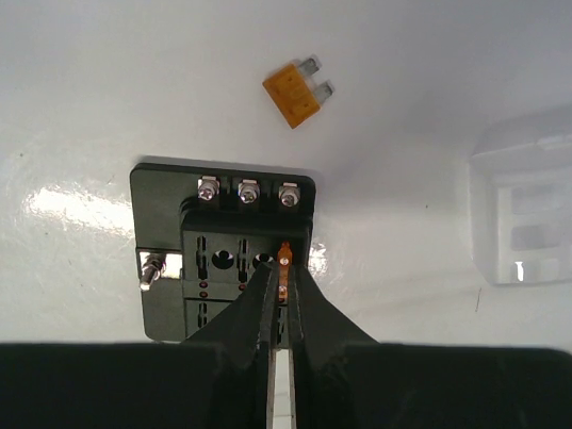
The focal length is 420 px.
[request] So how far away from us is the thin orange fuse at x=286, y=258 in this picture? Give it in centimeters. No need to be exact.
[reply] 15 cm.
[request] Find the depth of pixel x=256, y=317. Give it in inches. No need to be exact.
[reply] 4 in.
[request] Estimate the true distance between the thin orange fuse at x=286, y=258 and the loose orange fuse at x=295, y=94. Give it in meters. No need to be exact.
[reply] 0.06 m.
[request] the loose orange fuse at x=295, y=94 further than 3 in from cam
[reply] Yes.
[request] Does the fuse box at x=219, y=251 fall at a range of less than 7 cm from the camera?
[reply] No.
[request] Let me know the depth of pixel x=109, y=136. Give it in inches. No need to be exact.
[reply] 6 in.
